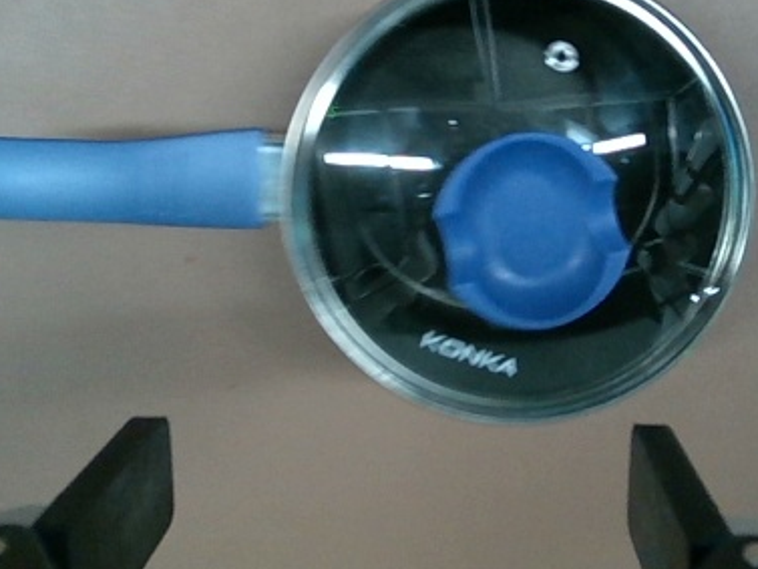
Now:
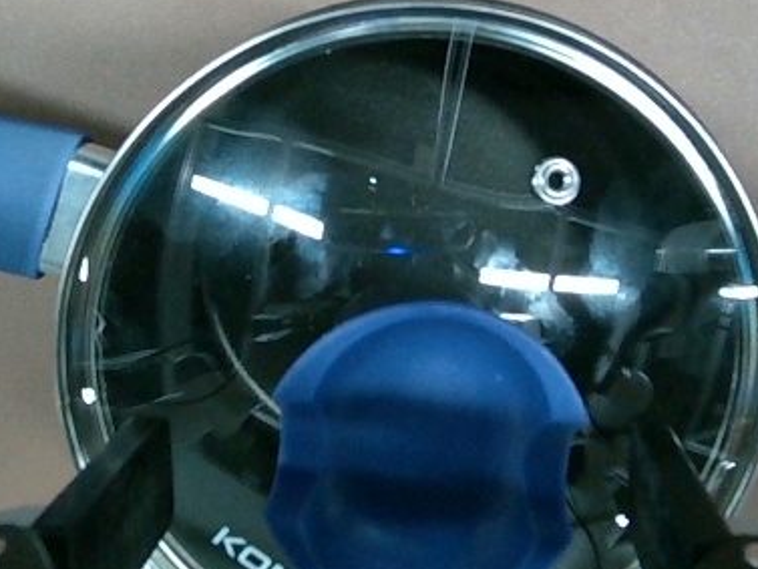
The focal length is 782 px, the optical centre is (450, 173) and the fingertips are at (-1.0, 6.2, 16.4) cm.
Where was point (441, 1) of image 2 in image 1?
out of view
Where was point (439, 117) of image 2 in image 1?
[480, 55]
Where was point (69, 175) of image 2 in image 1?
[260, 155]
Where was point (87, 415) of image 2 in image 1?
[326, 289]
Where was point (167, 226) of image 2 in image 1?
[324, 195]
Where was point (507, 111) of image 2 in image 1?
[525, 35]
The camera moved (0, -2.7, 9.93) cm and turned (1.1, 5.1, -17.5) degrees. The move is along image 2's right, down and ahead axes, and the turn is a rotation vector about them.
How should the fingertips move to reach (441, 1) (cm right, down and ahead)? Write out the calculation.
In image 1: out of view, so can't triangulate
Depth: about 17.6 cm
Right of the camera = (x - centre x) * depth / focal length = (441 - 450) * 17.6 / 782 = -0.2 cm
Down from the camera = (y - centre y) * depth / focal length = (1 - 173) * 17.6 / 782 = -3.9 cm
Offset = (right, down, depth) - fingertips = (-0.2, -3.9, 17.6) - (-1.0, 6.2, 16.4) = (0.8, -10.1, 1.2) cm
Between the fingers? no
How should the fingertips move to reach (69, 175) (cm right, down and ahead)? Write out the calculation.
In image 1: (260, 155)
Lens distortion: small
Without the rotation = (260, 155) rotated by (-1.1, -5.1, 17.5) degrees = (198, 101)
Disparity in x = 198 - 69 = 129 px
Pixels from centre = 198 - 450 = -252 px
Depth = (focal length * move right - pixels from centre * move ahead) / disparity = (782 * 0 - (-252) * 9.93) / 129 = (0 - (-2502.36)) / 129 = 2502.36 / 129 = 19.4 cm
Right of the camera = (x - centre x) * depth / focal length = (69 - 450) * 19.4 / 782 = -9.5 cm
Down from the camera = (y - centre y) * depth / focal length = (175 - 173) * 19.4 / 782 = 0.0 cm
Offset = (right, down, depth) - fingertips = (-9.5, 0.0, 19.4) - (-1.0, 6.2, 16.4) = (-8.5, -6.2, 3.0) cm
Between the fingers? no
